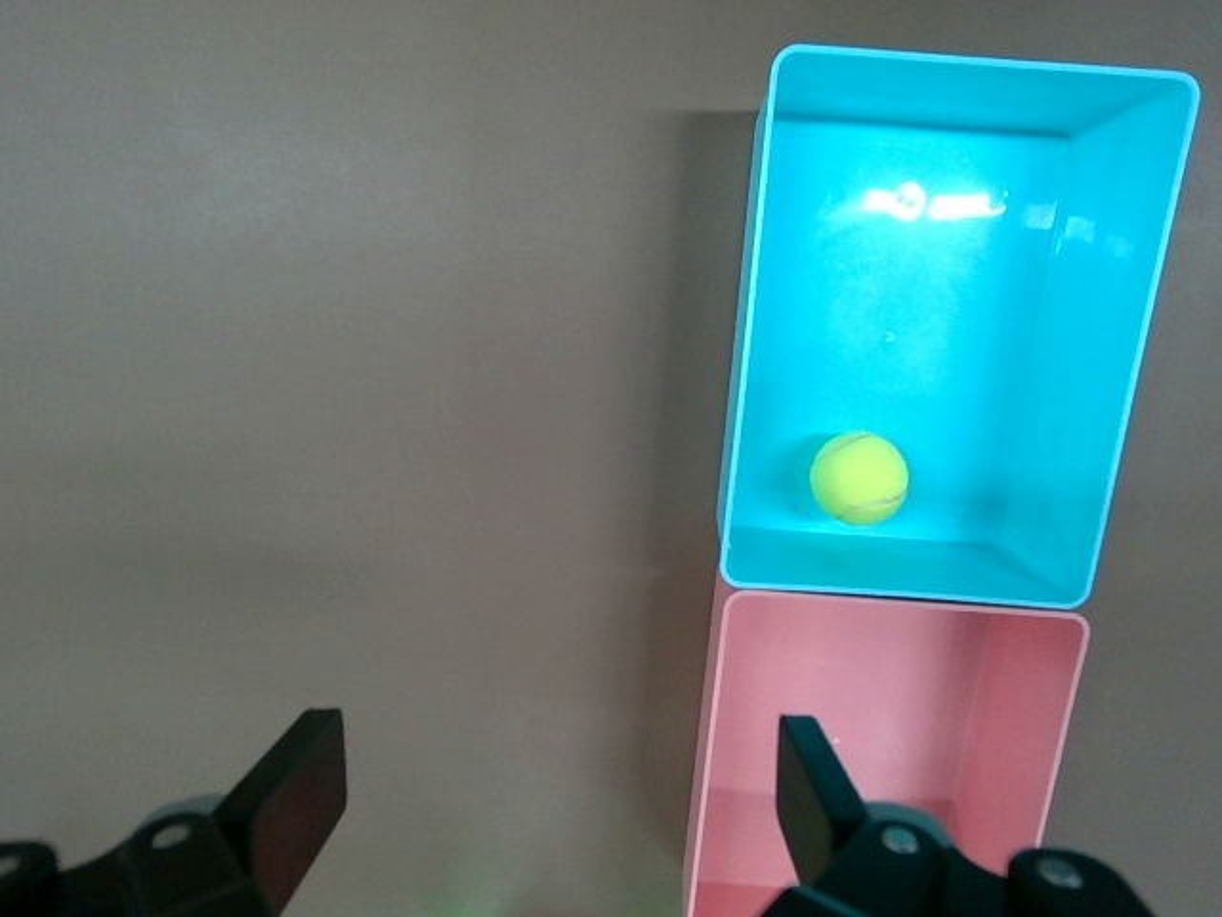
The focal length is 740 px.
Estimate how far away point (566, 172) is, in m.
0.51
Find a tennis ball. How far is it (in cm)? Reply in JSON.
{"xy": [860, 472], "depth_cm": 49.6}
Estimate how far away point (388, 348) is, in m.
0.54
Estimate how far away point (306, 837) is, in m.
0.13
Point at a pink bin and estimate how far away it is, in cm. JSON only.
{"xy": [944, 702], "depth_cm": 59.7}
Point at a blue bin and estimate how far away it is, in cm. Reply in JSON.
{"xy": [961, 214], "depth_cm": 52.0}
